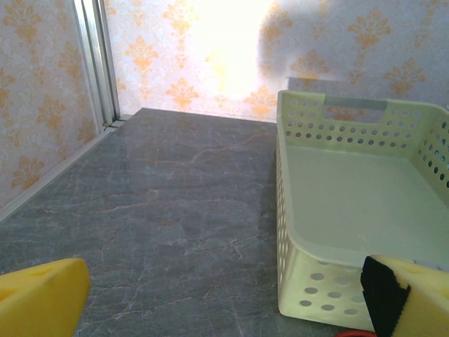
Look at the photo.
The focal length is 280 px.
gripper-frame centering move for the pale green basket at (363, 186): Right: 6.6 in; down: 3.6 in.
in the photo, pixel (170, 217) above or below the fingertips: Above.
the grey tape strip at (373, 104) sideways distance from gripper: Right: 7.8 in.
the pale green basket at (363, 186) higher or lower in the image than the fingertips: Higher.
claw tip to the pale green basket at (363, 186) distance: 11.6 in.
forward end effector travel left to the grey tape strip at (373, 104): 11.9 in.
